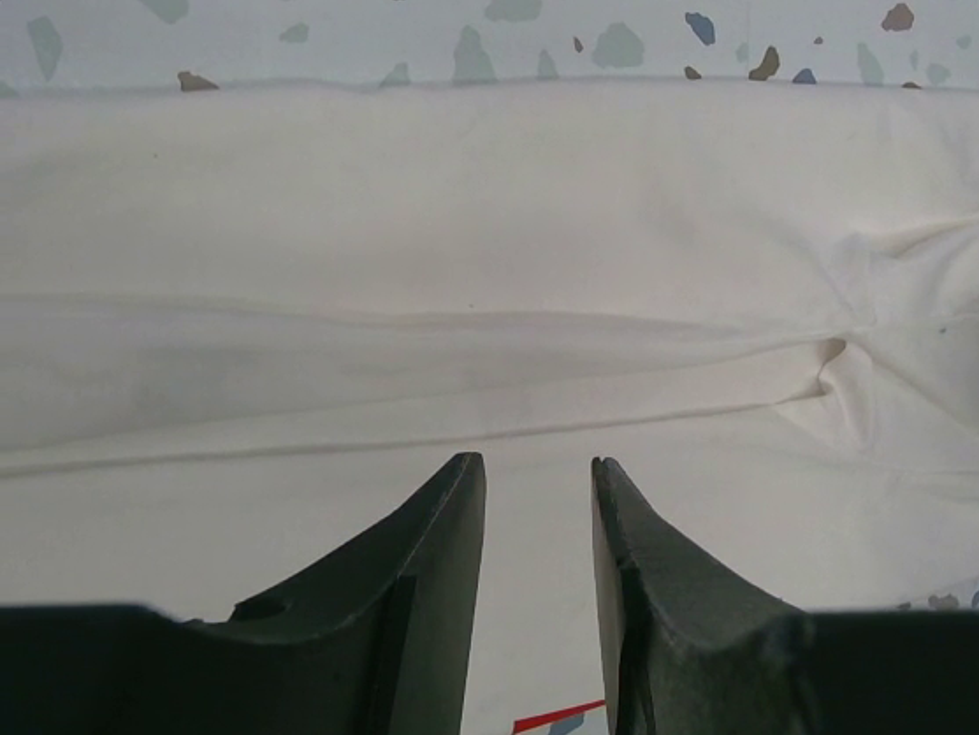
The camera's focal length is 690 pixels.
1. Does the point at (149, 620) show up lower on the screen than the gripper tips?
Yes.
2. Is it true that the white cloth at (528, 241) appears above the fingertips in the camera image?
Yes.
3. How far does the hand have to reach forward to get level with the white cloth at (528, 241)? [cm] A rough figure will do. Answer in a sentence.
The fingertips would draw level with the white cloth at (528, 241) after a forward move of 11 cm.
